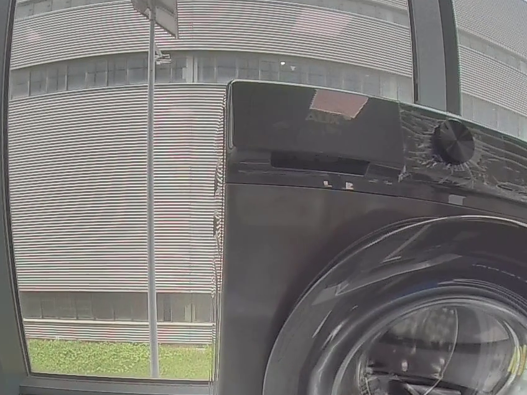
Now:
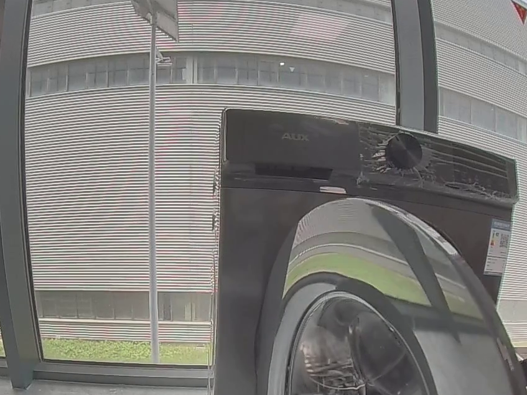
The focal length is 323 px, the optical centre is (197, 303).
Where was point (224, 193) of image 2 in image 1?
[229, 190]
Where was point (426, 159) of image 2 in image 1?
[478, 154]
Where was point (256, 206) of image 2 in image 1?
[265, 206]
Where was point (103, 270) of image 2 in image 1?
[94, 278]
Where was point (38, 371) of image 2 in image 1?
[25, 386]
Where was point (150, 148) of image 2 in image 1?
[148, 148]
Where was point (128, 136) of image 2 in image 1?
[121, 130]
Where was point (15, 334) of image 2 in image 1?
out of view
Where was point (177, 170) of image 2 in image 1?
[177, 170]
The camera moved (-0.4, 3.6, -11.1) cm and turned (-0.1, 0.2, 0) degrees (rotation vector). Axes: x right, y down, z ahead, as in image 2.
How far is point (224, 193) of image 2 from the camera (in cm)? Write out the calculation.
Match in image 1: (229, 190)
Lens distortion: small
With the camera's turn undone = (229, 190) rotated by (0.1, -0.2, 0) degrees = (228, 189)
Parallax in x = 228 − 224 = 4 px, too small to triangulate
Depth by eye ≈ 47.3 cm
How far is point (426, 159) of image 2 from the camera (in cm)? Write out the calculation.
Match in image 1: (478, 154)
Lens distortion: too large to triangulate
Depth by eye ≈ 44.1 cm
